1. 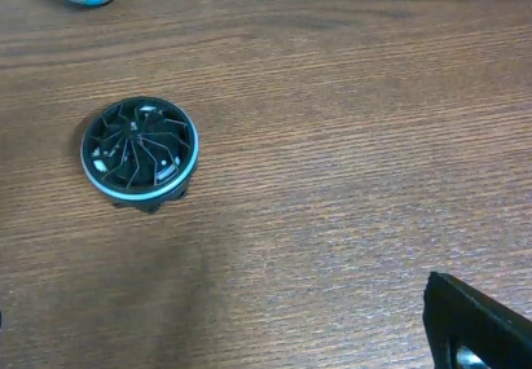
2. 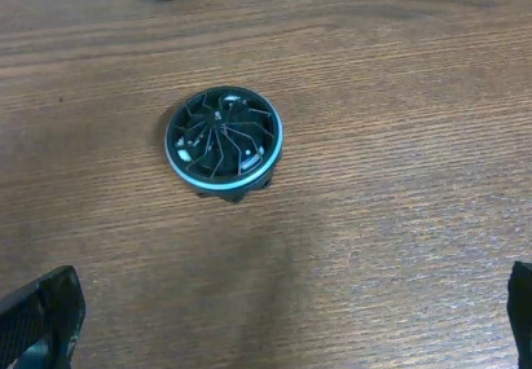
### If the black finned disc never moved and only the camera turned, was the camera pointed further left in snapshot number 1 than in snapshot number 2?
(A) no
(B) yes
A

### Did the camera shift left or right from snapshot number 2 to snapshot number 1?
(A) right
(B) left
A

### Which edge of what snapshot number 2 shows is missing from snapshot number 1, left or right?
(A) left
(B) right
A

